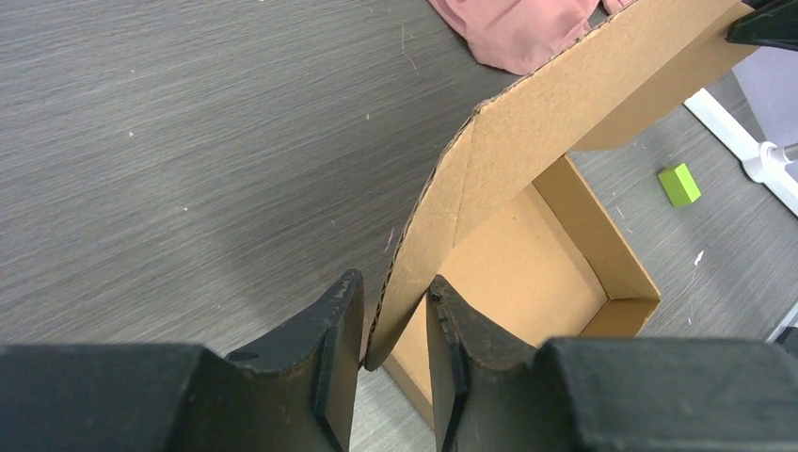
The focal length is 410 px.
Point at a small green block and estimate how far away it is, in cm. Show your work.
Pixel: (677, 181)
Endpoints: (670, 168), (689, 203)
Apparent span = √((689 − 670)² + (203 − 168)²) = 40 px
True span ≈ 5.3 cm
Distance from the camera = focal length × true span / apparent span = 410 × 5.3 / 40 = 54.3 cm
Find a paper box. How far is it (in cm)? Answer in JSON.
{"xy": [511, 230], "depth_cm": 43.9}
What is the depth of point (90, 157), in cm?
30.8
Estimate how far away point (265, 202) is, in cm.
35.1
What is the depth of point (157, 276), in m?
0.31
